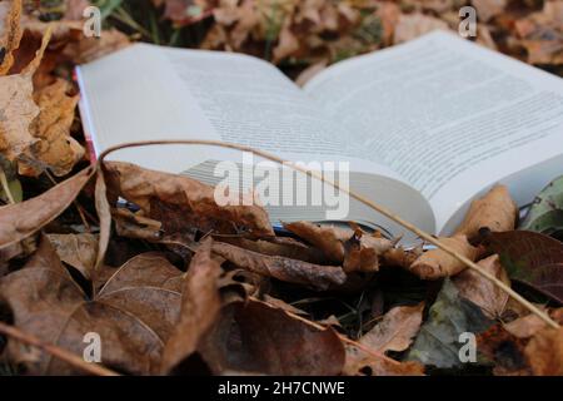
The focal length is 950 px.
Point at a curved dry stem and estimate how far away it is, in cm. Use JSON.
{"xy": [362, 199], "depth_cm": 37.1}
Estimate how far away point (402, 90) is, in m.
0.574
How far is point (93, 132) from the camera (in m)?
0.480
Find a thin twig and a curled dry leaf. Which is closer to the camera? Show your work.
Thin twig: pixel (338, 335), depth ≈ 34.5 cm
Curled dry leaf: pixel (182, 202), depth ≈ 40.1 cm
Compare the depths: 34.5 < 40.1
Closer to the camera: thin twig
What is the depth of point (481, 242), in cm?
42.0
